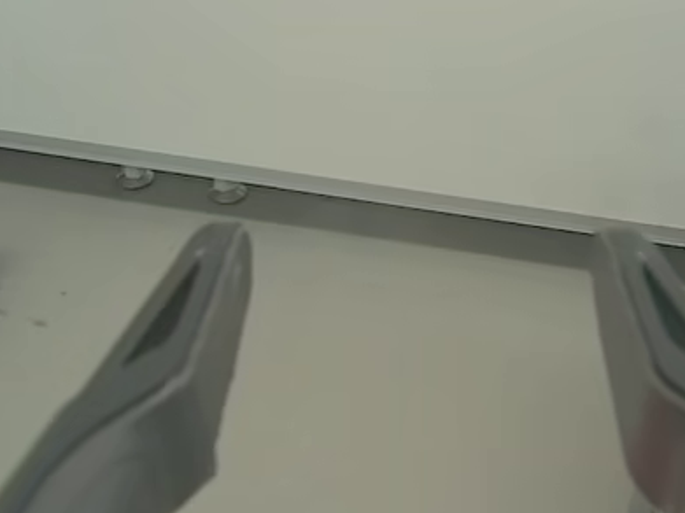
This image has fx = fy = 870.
<question>Is point (337, 32) set back farther from the camera than point (144, 506)?</question>
<answer>Yes.</answer>
<question>Give me the range from the camera to point (619, 74).</question>
<answer>689mm.</answer>
<question>Quick check: how far is point (563, 109) from point (580, 475)?</question>
<answer>298mm.</answer>
